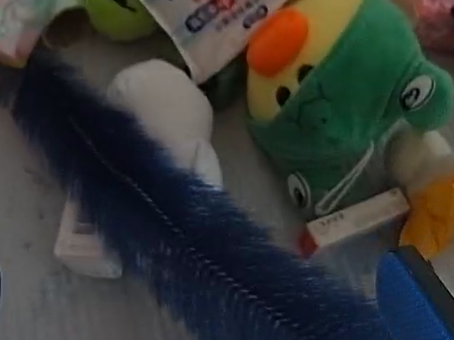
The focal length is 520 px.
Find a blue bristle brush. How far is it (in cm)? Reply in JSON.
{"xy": [262, 310], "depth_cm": 22.3}
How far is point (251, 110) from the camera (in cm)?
34.7
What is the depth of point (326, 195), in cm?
31.2
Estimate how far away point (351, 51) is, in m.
0.28
